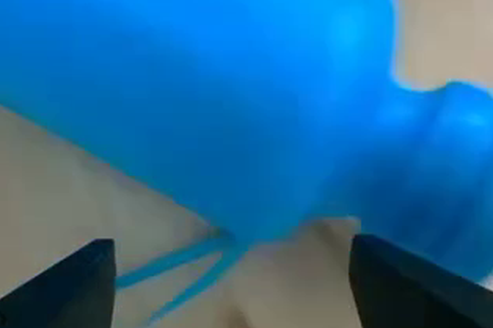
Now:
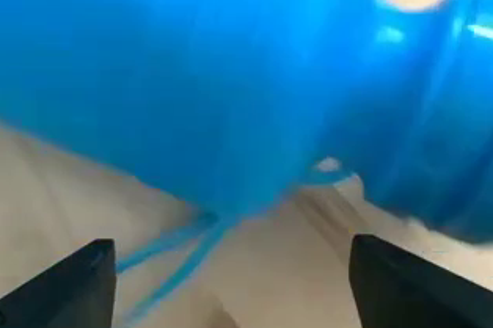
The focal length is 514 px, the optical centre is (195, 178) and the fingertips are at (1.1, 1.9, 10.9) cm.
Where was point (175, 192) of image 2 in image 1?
[201, 211]
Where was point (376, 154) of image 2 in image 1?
[376, 201]
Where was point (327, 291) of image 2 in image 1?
[333, 304]
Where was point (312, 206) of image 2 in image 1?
[324, 234]
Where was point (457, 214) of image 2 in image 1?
[440, 257]
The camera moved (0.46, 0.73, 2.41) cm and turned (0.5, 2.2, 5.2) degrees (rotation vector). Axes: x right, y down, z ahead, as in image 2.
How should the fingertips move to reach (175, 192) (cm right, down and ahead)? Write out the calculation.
Same point in image 1: (201, 211)
Lens distortion: small
With the camera's turn undone = (201, 211) rotated by (-0.5, -2.2, -5.2) degrees = (184, 216)
Disparity in y = 216 - 192 = 24 px
Pixels from centre = 216 - 178 = 38 px
Depth = (focal length * move down - pixels from centre * move ahead) / disparity = (514 * 0.73 - 38 * 2.41) / 24 = (375.22 - 91.58) / 24 = 283.64 / 24 = 11.8 cm
Right of the camera = (x - centre x) * depth / focal length = (175 - 195) * 11.8 / 514 = -0.5 cm
Down from the camera = (y - centre y) * depth / focal length = (192 - 178) * 11.8 / 514 = 0.3 cm
Offset = (right, down, depth) - fingertips = (-0.5, 0.3, 11.8) - (1.1, 1.9, 10.9) = (-1.6, -1.6, 0.9) cm
Between the fingers? maybe
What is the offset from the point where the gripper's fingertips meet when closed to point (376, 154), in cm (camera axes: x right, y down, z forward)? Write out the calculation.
Same point in image 1: (376, 201)
Lens distortion: small
With the camera's turn undone = (376, 201) rotated by (-0.5, -2.2, -5.2) degrees = (356, 190)
Disparity in y = 190 - 154 = 36 px
Pixels from centre = 190 - 178 = 12 px
Depth = (focal length * move down - pixels from centre * move ahead) / disparity = (514 * 0.73 - 12 * 2.41) / 36 = (375.22 - 28.92) / 36 = 346.3 / 36 = 9.6 cm
Right of the camera = (x - centre x) * depth / focal length = (376 - 195) * 9.6 / 514 = 3.4 cm
Down from the camera = (y - centre y) * depth / focal length = (154 - 178) * 9.6 / 514 = -0.4 cm
Offset = (right, down, depth) - fingertips = (3.4, -0.4, 9.6) - (1.1, 1.9, 10.9) = (2.3, -2.3, -1.3) cm
Between the fingers? no
